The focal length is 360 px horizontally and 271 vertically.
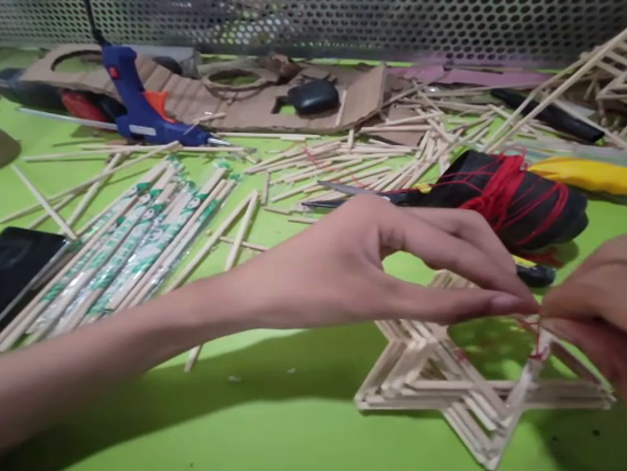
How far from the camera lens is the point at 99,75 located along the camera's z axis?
14.39 inches

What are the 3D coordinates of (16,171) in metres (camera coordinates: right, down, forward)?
(-0.320, -0.090, 0.383)

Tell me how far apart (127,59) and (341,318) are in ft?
1.21

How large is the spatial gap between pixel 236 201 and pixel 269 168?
2.41 inches

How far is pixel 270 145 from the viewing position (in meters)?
0.39

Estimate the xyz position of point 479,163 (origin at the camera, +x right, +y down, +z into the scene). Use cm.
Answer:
(10.3, -5.9, 23.0)

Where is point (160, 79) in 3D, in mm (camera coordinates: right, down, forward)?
(-172, -232, 411)

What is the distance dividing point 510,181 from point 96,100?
0.41m

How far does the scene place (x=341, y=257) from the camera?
0.14 m

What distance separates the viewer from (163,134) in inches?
14.70

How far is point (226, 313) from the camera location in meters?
0.14

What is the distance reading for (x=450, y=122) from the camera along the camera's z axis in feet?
1.24

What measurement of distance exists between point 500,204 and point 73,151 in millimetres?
435

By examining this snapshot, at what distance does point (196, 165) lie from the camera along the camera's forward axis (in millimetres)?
367

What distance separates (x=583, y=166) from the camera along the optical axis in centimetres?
28.9

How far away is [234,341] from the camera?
0.784 feet
